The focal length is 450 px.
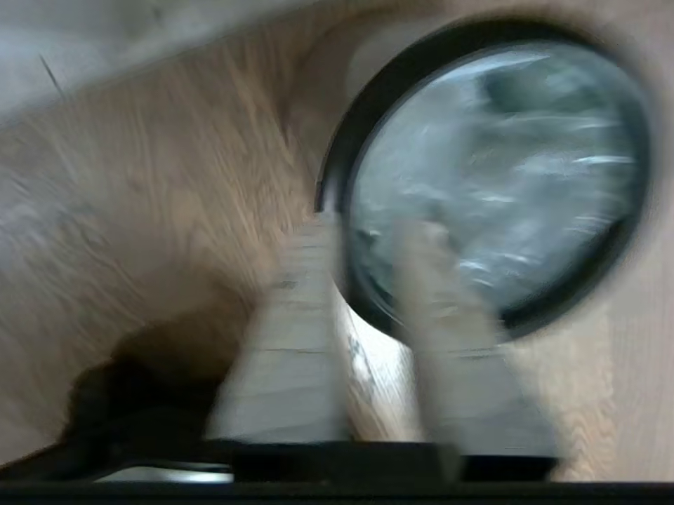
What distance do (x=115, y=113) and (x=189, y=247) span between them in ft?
0.62

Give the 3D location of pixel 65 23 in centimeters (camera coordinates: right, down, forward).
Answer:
(-29.7, -25.1, 48.4)

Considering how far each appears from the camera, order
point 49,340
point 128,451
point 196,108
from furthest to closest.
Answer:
1. point 49,340
2. point 196,108
3. point 128,451

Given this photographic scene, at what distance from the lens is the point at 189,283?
2.051 feet

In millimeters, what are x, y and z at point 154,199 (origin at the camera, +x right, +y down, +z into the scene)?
(-234, -68, 572)

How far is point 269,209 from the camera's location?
1.960 feet

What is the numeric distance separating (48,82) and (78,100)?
0.04m

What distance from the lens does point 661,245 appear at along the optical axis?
69.2 centimetres

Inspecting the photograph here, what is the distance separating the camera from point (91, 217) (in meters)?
0.57

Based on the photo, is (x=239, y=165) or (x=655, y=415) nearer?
(x=239, y=165)

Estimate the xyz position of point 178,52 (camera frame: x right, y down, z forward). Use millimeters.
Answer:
(-181, -228, 510)

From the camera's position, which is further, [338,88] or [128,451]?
[338,88]

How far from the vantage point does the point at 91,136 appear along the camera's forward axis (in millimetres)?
532

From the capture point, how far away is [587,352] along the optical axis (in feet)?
2.46

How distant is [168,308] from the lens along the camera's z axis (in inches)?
25.04

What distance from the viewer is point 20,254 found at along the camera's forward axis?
578 mm

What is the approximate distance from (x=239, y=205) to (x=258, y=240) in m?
0.06

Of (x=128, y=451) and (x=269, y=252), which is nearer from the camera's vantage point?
(x=128, y=451)

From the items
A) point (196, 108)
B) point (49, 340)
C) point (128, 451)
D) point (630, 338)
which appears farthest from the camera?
point (630, 338)

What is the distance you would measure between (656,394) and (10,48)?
1082mm

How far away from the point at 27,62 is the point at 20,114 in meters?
0.06

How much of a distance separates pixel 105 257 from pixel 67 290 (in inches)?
2.98

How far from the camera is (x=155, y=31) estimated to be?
0.50 metres
